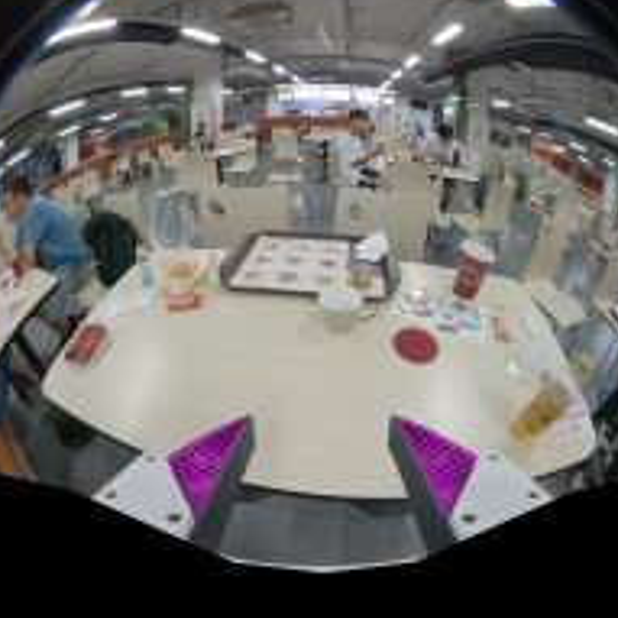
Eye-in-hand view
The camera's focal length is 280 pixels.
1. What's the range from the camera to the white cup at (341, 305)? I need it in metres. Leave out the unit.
0.499
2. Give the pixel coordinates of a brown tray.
(299, 266)
